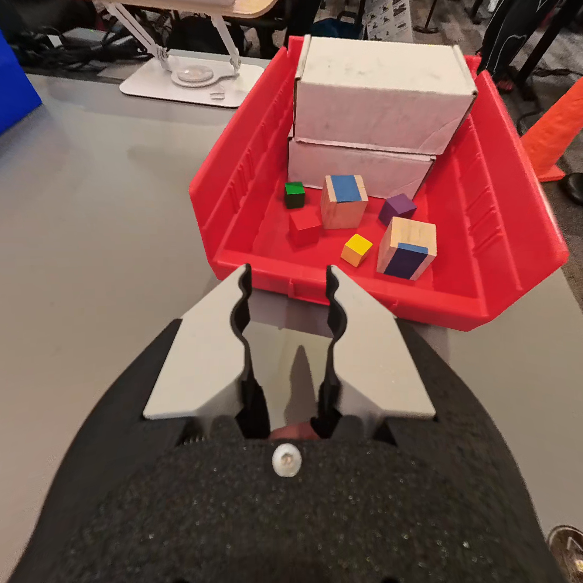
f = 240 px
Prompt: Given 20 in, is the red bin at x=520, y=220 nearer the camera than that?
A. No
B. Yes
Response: B

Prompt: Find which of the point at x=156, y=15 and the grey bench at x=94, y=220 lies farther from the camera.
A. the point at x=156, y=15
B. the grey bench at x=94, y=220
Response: A

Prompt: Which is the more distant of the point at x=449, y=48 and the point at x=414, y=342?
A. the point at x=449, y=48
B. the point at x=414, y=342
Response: A

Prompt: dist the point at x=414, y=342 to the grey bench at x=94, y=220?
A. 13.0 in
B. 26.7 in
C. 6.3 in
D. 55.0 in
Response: A

